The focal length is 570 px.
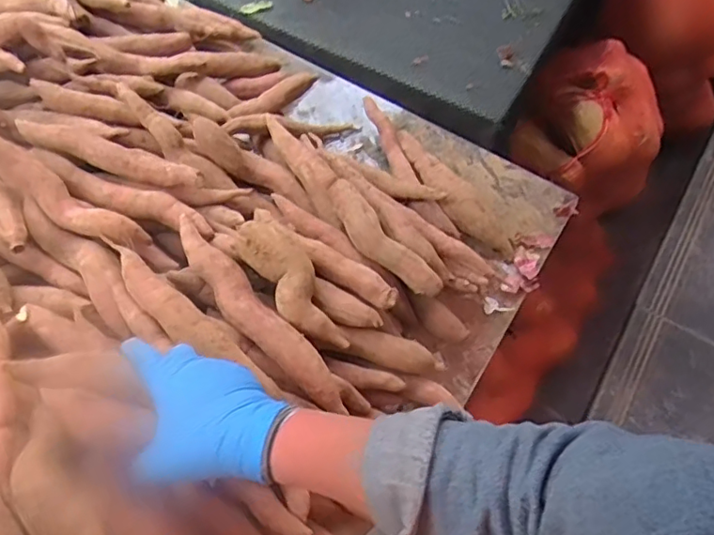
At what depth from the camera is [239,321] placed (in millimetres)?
554

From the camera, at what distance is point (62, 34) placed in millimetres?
698

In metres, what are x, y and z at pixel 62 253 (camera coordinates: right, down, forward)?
(-0.320, -0.015, 0.610)

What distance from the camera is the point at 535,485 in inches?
12.63

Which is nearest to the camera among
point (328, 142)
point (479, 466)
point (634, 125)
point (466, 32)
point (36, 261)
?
point (479, 466)

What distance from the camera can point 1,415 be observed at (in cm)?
47.4

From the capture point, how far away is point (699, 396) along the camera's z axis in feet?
4.620

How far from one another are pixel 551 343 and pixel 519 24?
835 millimetres

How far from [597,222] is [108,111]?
127.1 centimetres

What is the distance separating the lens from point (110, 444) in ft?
1.476

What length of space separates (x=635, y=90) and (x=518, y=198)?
59.5 centimetres

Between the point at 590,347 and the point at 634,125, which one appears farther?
the point at 590,347

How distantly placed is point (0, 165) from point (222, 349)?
1.067ft

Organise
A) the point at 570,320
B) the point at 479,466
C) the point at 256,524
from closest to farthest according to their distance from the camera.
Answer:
the point at 479,466 → the point at 256,524 → the point at 570,320

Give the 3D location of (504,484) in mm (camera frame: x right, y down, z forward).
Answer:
(87, 129, 339)

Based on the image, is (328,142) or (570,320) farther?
(570,320)

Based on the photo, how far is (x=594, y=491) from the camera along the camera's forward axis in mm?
274

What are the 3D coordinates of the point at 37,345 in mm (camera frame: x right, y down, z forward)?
(-313, 77, 549)

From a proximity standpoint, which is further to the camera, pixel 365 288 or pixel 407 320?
pixel 407 320

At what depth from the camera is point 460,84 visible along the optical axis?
90.1 cm

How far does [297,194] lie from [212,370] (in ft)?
1.043

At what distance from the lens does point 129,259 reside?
1.884 feet

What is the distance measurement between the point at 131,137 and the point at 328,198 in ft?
0.846
